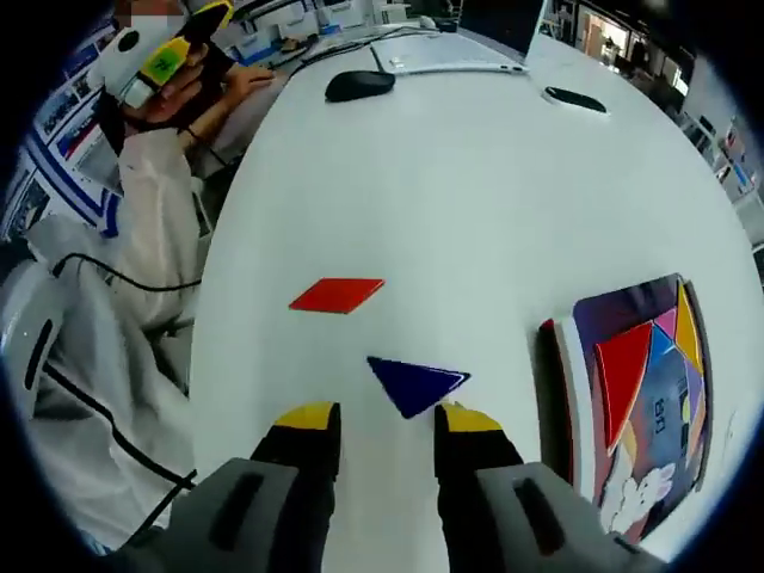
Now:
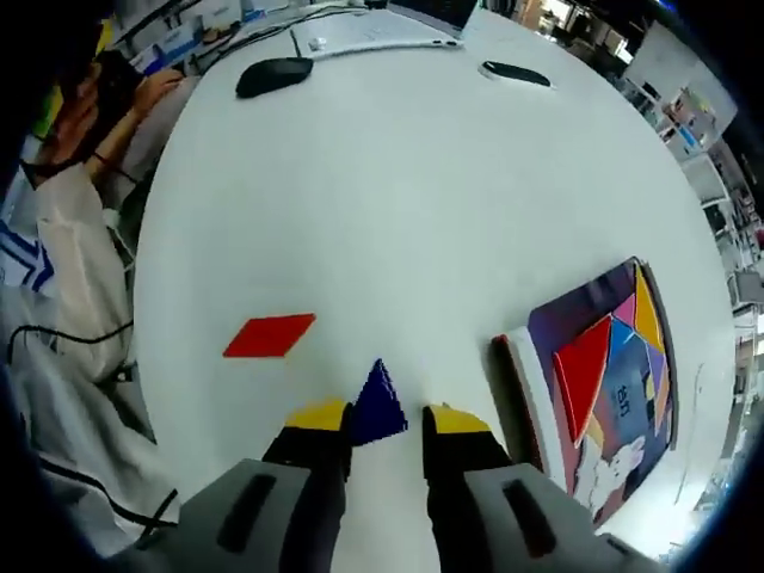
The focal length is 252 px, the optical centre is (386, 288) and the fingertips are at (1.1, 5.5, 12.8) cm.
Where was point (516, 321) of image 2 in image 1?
[564, 309]
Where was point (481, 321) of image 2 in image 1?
[531, 307]
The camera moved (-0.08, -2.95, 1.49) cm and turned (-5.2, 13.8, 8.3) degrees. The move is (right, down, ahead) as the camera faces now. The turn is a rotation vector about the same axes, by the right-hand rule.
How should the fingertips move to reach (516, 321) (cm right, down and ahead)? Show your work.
Match in image 1: (564, 309)
Lens distortion: noticeable, but triangulation still works here
Without the rotation = (564, 309) rotated by (5.2, -13.8, -8.3) degrees = (485, 266)
Parallax in y = 266 − 321 = -55 px
Pixels from centre = 266 − 288 = -22 px
Depth = (focal length × move down − pixels from centre × move ahead) / parallax = (252 × (-2.95) − (-22) × 1.49) / (-55) = (-743.4 − (-32.78)) / (-55) = -710.62 / (-55) = 12.9 cm
Right of the camera ≈ 7.4 cm
Down from the camera ≈ 1.9 cm
From the fingertips = (right, down, depth) − fingertips = (7.4, 1.9, 12.9) − (1.1, 5.5, 12.8) = (6.3, -3.6, 0.1) cm
Between the fingers? no
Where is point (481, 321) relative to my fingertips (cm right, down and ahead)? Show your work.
Match in image 1: (531, 307)
Lens distortion: noticeable, but triangulation still works here
Without the rotation = (531, 307) rotated by (5.2, -13.8, -8.3) degrees = (459, 268)
Parallax in y = 268 − 321 = -53 px
Pixels from centre = 268 − 288 = -20 px
Depth = (focal length × move down − pixels from centre × move ahead) / parallax = (252 × (-2.95) − (-20) × 1.49) / (-53) = (-743.4 − (-29.8)) / (-53) = -713.6 / (-53) = 13.5 cm
Right of the camera ≈ 5.4 cm
Down from the camera ≈ 1.9 cm
From the fingertips = (right, down, depth) − fingertips = (5.4, 1.9, 13.5) − (1.1, 5.5, 12.8) = (4.3, -3.6, 0.7) cm
Between the fingers? no
